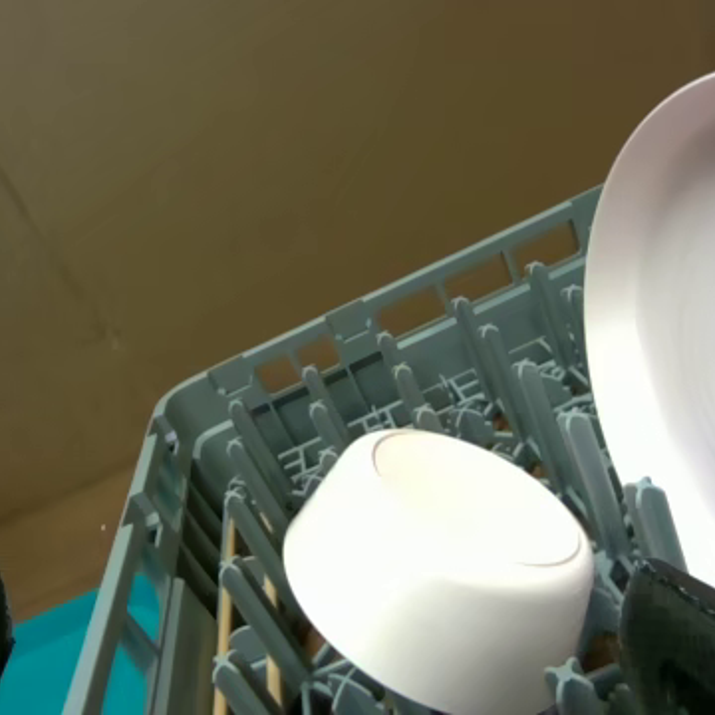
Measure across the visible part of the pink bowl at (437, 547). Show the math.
Actual size ≈ 10.2 cm
Edges: (307, 504), (577, 639)
Size in pixels = √((577 − 307)² + (639 − 504)²) = 302 px
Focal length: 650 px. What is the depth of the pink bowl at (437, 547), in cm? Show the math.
Distance = focal length × actual size / size in pixels = 650 × 10.2 / 302 = 22.0 cm
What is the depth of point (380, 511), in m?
0.22
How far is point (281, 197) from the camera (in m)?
0.58
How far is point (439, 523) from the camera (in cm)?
21.4
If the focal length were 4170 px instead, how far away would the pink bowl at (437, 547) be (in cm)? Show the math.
Distance = focal length × actual size / size in pixels = 4170 × 10.2 / 302 = 140.8 cm
